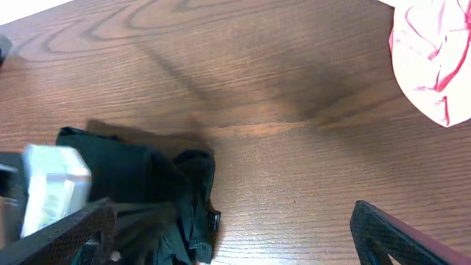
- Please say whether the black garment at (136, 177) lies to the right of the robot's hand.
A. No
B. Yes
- A
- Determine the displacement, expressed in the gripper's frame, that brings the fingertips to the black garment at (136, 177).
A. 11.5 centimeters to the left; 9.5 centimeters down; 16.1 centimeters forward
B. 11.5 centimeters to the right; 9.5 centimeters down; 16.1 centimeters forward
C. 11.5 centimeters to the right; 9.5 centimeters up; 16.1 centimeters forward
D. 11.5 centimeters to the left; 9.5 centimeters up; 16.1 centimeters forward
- A
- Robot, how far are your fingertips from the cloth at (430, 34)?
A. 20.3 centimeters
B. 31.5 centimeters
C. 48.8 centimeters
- B
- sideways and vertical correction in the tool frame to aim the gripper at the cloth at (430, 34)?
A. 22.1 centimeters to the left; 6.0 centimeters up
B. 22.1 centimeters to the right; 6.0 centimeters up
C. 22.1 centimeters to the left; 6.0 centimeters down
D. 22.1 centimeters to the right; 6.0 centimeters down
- B
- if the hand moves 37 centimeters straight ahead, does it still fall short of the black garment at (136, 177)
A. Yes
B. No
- B
